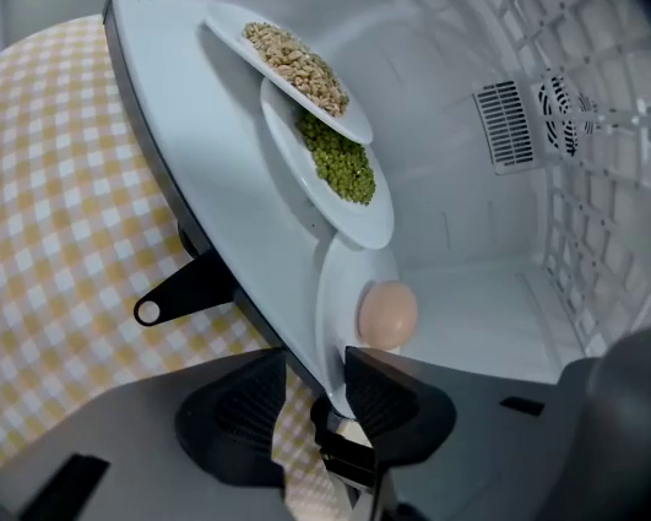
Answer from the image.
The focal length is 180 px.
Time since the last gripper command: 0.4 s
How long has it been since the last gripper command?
0.4 s

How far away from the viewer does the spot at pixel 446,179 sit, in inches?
7.2 inches

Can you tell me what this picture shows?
A gripper with black fingertips reaches toward white dishes of food in a white container, beside a yellow and white checkered cloth.

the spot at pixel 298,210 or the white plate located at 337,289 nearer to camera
the spot at pixel 298,210

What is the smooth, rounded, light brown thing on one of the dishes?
An egg.

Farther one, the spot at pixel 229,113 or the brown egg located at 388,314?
the brown egg located at 388,314

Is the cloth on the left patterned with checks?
Yes, the cloth has a yellow and white checkered pattern.

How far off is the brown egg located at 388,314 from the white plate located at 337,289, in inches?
1.5 inches

